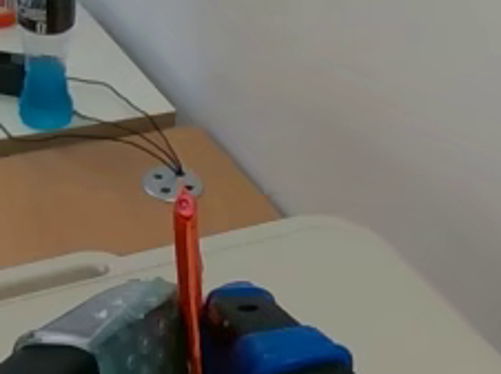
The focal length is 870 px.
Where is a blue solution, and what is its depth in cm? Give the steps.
Position in the image: (45, 102)
Edges: (45, 56), (45, 129)
Size in the image = 129 - 56 = 73 px
Physical size ≈ 9.2 cm
Depth = focal length · physical size / size in the image = 870 · 9.2 / 73 = 109.6 cm
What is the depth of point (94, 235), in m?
0.99
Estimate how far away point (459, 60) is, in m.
0.79
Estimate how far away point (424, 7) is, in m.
0.81
